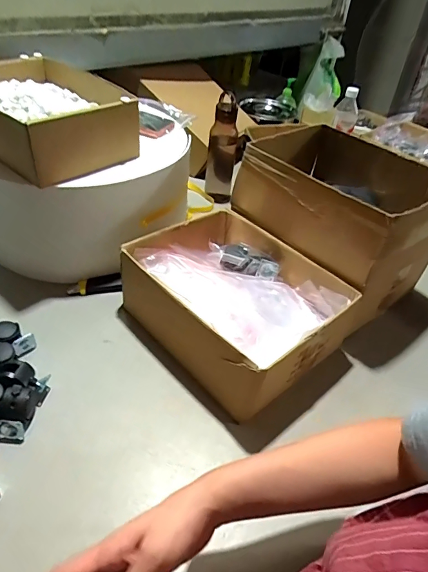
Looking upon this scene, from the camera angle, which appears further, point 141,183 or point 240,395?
point 141,183

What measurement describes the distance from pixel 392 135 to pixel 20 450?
1283mm

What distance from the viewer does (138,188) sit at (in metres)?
0.721

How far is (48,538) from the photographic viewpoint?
46.5cm

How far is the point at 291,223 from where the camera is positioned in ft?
2.311

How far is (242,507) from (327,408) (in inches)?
10.60

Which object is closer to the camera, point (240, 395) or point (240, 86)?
point (240, 395)

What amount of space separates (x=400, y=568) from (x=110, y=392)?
47.9 centimetres

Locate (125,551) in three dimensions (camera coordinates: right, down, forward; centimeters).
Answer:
(-7.4, 22.1, 34.3)

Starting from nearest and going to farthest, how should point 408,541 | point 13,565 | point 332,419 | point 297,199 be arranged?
point 408,541
point 13,565
point 332,419
point 297,199

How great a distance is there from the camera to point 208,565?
1.500 ft

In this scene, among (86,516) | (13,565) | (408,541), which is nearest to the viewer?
(408,541)

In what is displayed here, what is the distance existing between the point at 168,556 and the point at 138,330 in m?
0.398

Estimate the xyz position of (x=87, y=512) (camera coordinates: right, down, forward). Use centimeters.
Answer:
(-14.9, 26.8, 48.8)

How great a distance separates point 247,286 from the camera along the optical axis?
0.671 metres

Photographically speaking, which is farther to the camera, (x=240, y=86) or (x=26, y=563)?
(x=240, y=86)

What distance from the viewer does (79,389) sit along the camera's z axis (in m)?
0.615

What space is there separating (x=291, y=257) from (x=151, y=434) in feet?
1.212

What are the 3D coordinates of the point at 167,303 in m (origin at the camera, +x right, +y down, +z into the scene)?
(-0.068, 0.025, 0.608)

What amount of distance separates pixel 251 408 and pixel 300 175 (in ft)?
1.220

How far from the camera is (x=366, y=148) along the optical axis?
0.791 metres

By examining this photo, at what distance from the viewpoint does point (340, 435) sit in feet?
1.376

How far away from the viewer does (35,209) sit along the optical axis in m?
0.676
